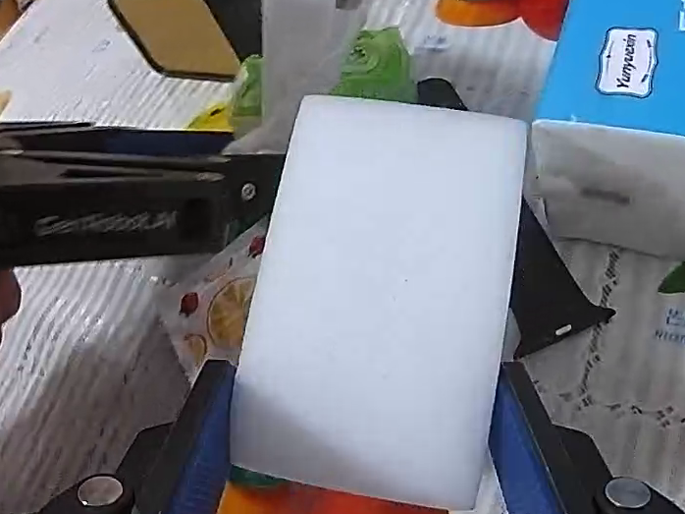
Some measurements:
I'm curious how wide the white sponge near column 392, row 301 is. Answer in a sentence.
The white sponge near column 392, row 301 is roughly 53 mm across.
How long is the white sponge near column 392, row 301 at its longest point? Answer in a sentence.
The overall length of the white sponge near column 392, row 301 works out to 82 mm.
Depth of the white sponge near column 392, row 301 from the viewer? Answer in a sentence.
Relative to the camera, the white sponge near column 392, row 301 sits at a depth of 118 mm.
